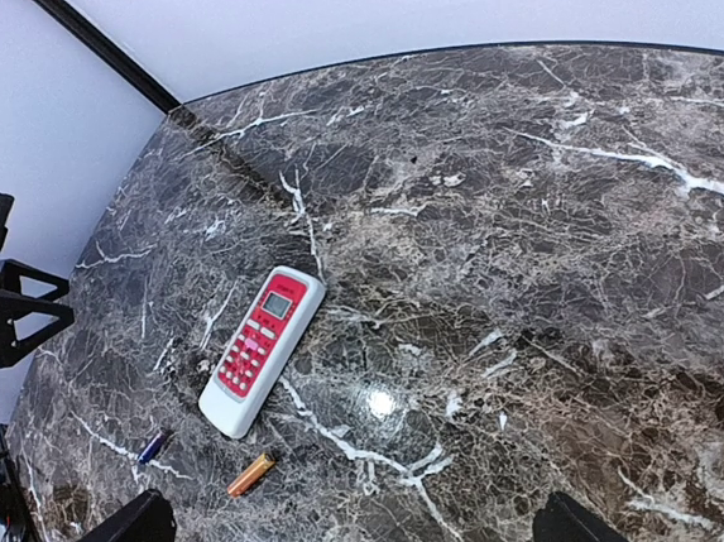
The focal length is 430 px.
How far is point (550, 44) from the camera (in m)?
0.318
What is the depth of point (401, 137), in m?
0.356
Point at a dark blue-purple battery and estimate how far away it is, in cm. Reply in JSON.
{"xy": [153, 446], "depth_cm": 34.0}
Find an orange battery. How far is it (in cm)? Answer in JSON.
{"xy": [249, 474], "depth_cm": 27.4}
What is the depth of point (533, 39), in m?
0.354
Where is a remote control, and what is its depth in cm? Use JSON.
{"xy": [262, 349], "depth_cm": 30.6}
